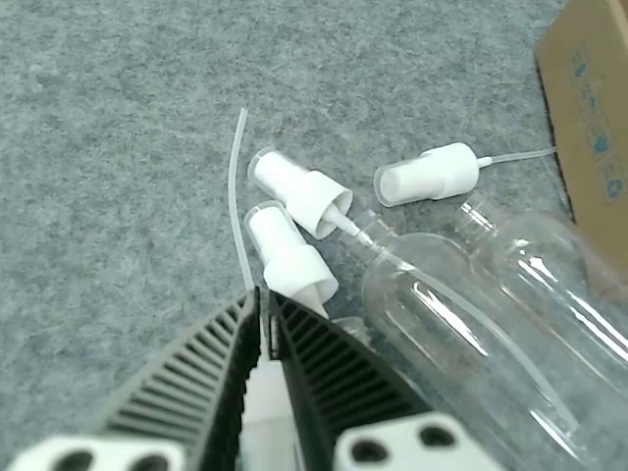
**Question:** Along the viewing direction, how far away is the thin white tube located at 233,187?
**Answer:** ~178 mm

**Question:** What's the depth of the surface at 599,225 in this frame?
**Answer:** ~188 mm

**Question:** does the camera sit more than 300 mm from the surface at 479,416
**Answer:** No

